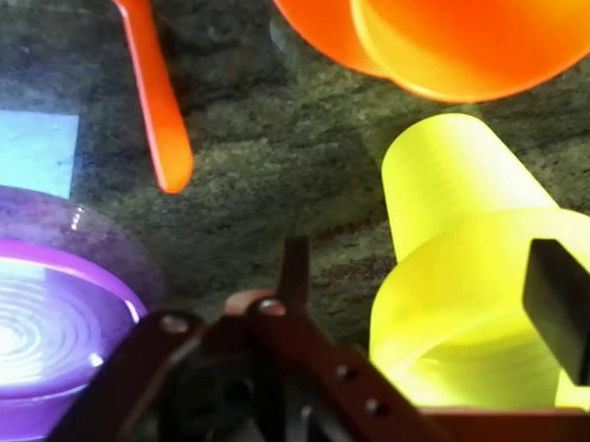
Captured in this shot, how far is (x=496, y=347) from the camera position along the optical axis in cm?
27.1

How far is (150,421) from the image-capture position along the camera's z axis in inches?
3.63

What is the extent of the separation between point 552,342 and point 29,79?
209mm

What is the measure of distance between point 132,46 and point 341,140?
0.106m

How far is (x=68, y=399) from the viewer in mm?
406

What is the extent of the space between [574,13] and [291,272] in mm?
104

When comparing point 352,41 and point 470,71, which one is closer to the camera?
point 470,71

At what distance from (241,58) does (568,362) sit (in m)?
0.170

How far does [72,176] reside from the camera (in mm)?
281

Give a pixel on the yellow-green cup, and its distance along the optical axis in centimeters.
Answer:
[459, 239], 20.3 centimeters

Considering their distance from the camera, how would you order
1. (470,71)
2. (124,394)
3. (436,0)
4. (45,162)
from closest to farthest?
(124,394) < (470,71) < (436,0) < (45,162)

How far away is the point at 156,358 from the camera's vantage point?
10.5 cm

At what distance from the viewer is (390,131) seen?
29.0cm

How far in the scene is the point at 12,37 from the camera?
0.227 metres

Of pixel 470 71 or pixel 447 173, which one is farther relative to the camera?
pixel 447 173

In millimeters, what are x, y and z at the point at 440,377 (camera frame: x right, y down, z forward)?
(62, 67, 263)

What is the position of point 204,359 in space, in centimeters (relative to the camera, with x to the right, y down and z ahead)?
(-1.6, 2.5, 11.2)

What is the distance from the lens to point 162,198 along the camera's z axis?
300mm
